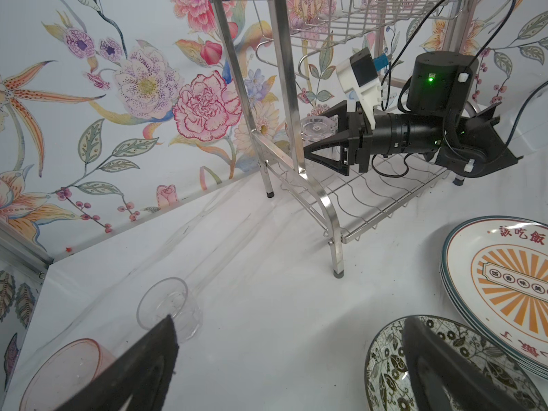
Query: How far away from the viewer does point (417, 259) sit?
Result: 13.6 in
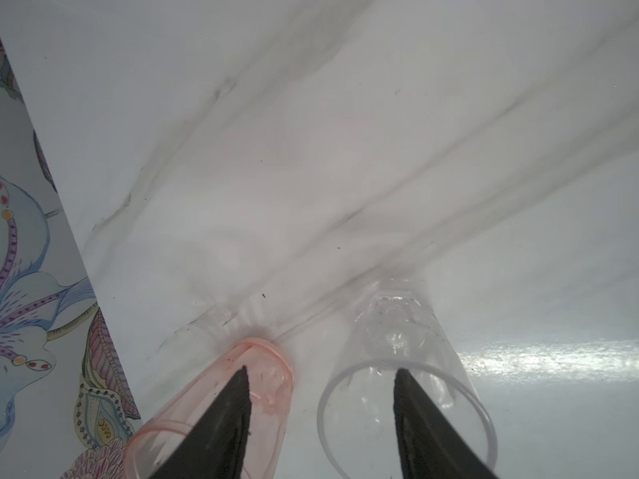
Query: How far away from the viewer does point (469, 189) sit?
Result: 5.5 in
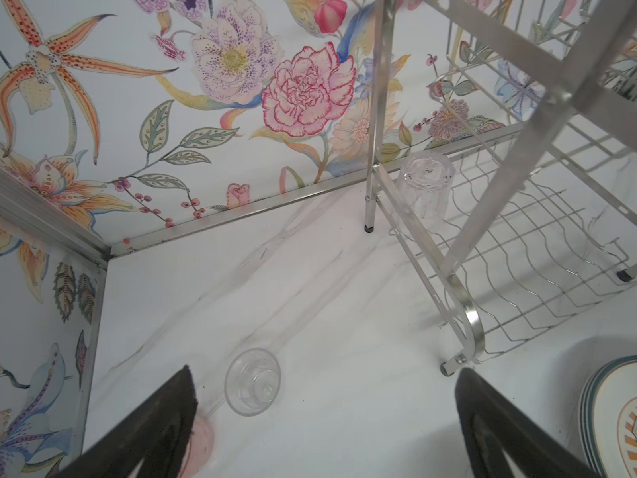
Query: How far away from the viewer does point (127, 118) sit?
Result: 14.6 in
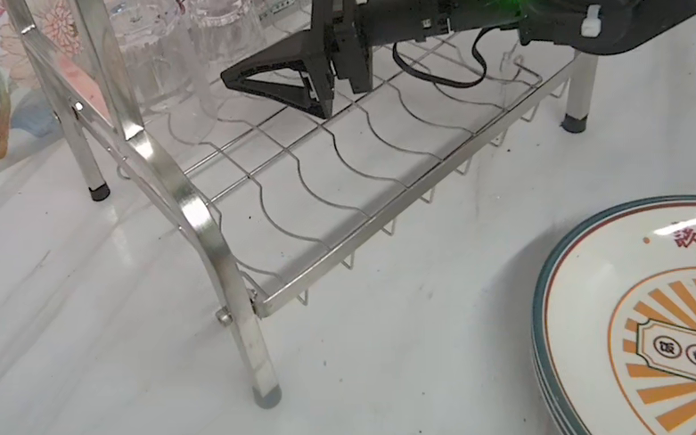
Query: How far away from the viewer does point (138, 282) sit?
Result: 16.4 in
